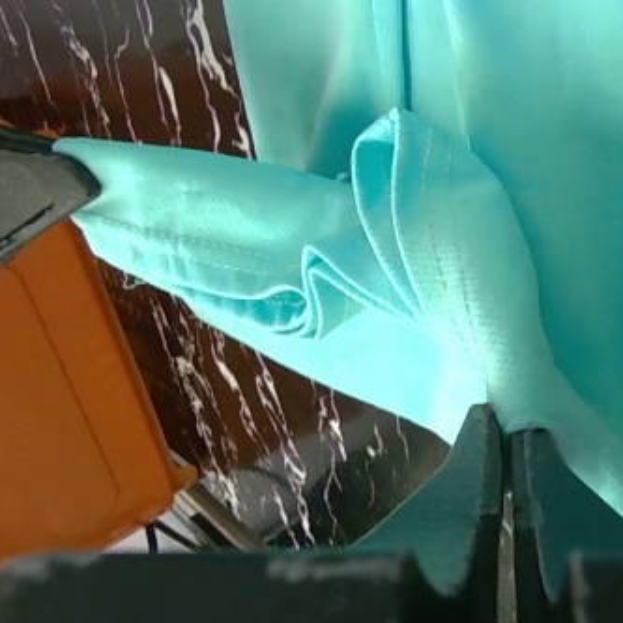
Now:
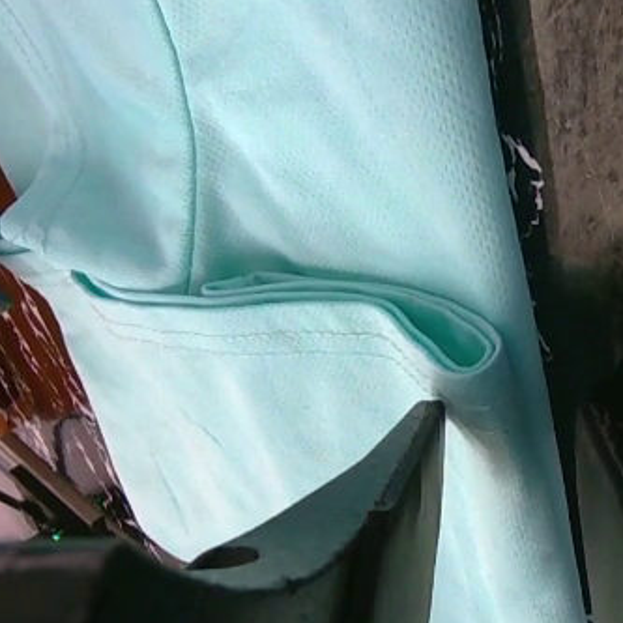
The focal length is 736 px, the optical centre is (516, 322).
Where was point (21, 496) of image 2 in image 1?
[197, 541]
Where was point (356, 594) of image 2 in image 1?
on the gripper
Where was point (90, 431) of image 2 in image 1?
[295, 488]
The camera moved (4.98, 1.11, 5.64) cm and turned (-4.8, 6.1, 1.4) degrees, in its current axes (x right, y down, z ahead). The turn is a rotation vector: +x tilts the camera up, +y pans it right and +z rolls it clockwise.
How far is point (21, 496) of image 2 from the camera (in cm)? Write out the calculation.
In image 1: (197, 541)
Lens distortion: too large to triangulate
Depth: about 61.5 cm
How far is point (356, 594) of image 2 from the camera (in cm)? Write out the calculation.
In image 1: it moves with the camera, so can't triangulate
Depth: about 7.0 cm
